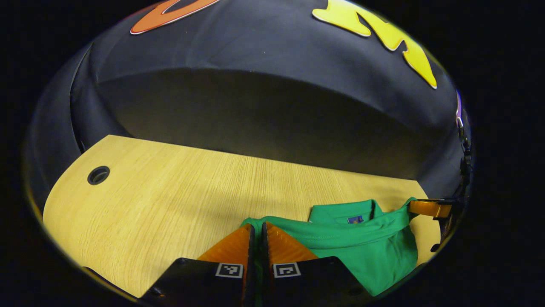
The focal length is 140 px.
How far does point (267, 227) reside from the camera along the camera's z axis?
0.414ft

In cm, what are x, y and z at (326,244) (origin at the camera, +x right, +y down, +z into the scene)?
(7.3, 13.5, 13.2)

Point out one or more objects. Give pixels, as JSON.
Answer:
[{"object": "shirt", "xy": [374, 247]}, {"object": "desk", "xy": [170, 200]}]

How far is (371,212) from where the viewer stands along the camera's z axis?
7.29 inches

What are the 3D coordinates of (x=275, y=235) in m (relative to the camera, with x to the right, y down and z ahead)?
(0.004, 0.086, 0.108)

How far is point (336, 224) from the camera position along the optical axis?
159 millimetres

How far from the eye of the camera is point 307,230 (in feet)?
0.478

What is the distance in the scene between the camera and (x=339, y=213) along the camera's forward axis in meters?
0.183

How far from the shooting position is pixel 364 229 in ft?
0.486

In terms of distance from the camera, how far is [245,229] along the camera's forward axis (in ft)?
0.375

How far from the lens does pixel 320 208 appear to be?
0.189m
